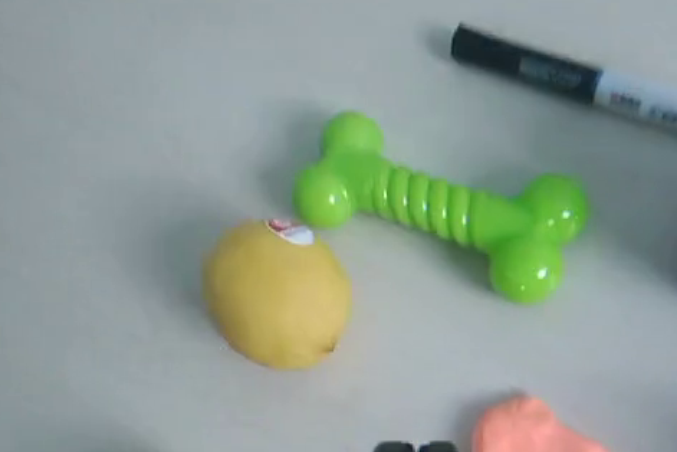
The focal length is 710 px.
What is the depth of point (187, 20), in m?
0.40
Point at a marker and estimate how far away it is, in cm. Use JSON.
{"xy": [600, 84], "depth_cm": 32.3}
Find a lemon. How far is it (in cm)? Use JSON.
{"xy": [276, 295], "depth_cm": 29.0}
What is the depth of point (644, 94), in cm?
31.7
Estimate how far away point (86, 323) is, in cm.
36.1
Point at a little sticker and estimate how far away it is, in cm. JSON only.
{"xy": [292, 232], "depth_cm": 30.1}
